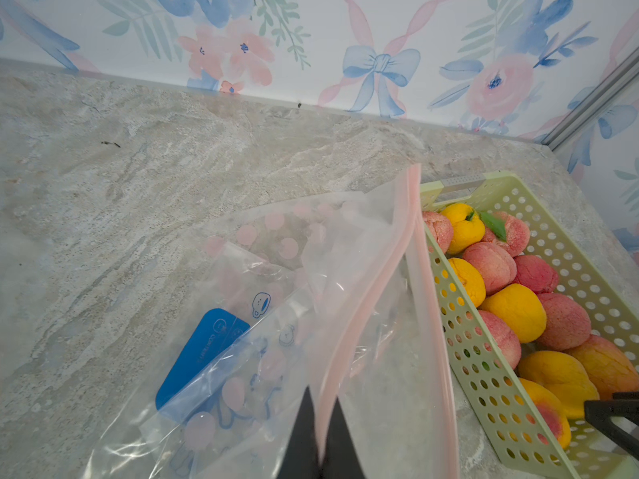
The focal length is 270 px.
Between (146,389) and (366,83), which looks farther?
(366,83)

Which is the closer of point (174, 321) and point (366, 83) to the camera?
point (174, 321)

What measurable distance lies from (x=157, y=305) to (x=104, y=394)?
3.02 inches

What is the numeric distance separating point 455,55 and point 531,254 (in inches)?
14.08

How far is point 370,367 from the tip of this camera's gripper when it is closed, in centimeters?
21.3

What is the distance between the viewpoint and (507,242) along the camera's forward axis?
37.1 cm

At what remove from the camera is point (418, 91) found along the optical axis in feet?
1.77

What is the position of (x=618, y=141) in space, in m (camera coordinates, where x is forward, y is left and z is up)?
(0.563, -0.630, 0.194)

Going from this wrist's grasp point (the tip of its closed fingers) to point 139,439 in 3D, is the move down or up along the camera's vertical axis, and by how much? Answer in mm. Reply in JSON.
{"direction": "down", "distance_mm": 100}

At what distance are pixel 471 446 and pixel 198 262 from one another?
0.34m

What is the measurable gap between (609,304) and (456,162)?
0.983 feet

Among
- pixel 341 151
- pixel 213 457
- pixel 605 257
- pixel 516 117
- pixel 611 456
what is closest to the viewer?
pixel 213 457

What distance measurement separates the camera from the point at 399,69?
50.1 centimetres

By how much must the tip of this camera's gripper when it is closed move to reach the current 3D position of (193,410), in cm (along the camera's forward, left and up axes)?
(13.7, 11.0, -8.8)

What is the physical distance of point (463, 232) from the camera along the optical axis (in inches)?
14.33

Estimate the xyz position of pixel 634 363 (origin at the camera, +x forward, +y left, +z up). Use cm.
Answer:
(29.3, -35.0, -12.9)

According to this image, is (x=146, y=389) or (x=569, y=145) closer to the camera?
(x=146, y=389)

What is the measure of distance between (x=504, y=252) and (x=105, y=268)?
461 mm

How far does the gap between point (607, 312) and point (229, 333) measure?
0.44m

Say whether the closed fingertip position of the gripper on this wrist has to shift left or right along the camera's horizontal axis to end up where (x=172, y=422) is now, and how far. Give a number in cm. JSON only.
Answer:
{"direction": "left", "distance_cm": 12.4}

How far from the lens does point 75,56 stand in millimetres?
410

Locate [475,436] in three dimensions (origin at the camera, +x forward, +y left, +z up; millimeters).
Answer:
(276, -163, -192)

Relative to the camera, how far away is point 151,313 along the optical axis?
10.39 inches

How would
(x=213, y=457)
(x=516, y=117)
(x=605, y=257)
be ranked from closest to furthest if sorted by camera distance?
1. (x=213, y=457)
2. (x=605, y=257)
3. (x=516, y=117)

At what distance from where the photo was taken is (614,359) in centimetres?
29.1

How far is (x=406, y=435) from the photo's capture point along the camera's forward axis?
0.26 m

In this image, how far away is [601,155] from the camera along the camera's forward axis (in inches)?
23.18
